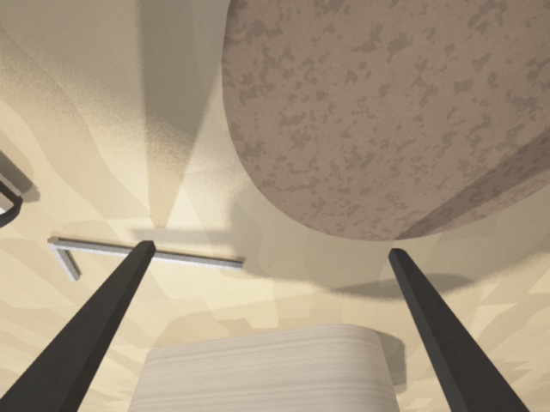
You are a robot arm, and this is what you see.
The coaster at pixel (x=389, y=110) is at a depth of 6 cm.
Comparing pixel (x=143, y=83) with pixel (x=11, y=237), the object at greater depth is pixel (x=11, y=237).
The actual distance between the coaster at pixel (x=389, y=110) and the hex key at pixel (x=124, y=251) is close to 11 cm.
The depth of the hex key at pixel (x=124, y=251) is 10 cm.
